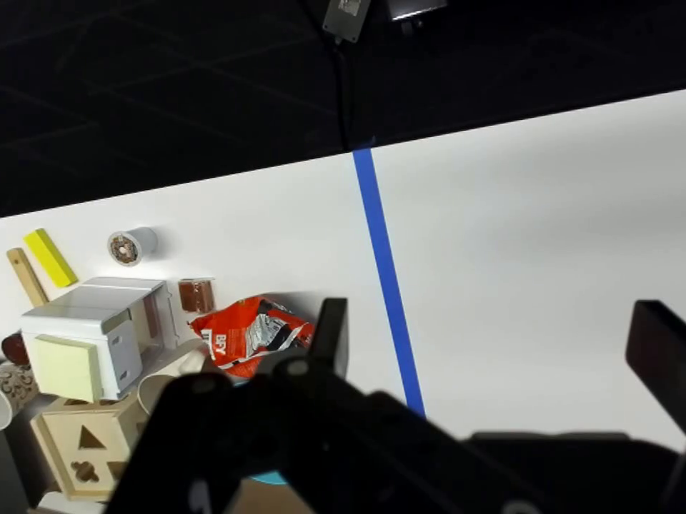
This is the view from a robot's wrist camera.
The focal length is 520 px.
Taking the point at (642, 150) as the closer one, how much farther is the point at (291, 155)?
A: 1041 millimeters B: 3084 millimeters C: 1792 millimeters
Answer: A: 1041 millimeters
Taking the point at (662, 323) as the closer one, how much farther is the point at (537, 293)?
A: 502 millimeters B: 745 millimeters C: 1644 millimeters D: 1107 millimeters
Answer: A: 502 millimeters
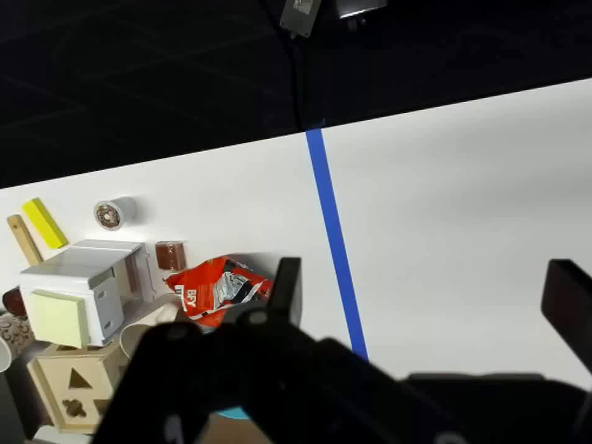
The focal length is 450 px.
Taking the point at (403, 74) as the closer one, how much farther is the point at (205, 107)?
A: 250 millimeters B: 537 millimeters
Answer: A: 250 millimeters
